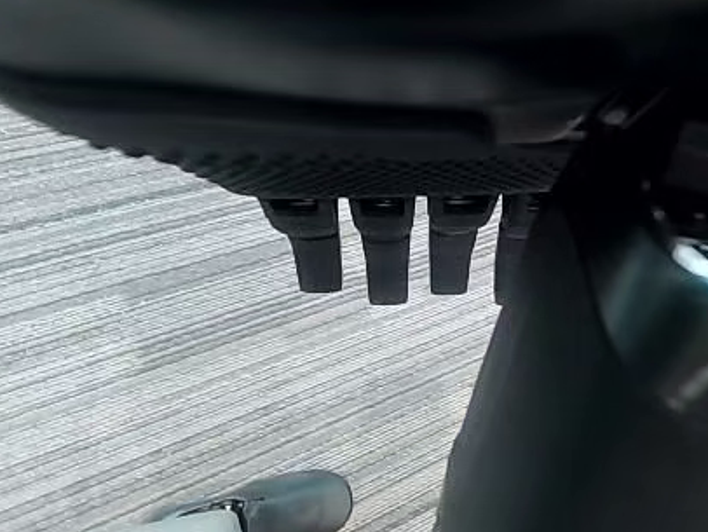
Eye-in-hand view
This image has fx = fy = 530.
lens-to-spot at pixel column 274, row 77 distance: 6.1cm
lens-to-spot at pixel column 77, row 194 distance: 60.1cm
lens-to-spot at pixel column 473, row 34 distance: 5.3cm
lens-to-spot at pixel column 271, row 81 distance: 6.2cm
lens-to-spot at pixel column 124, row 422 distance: 56.7cm
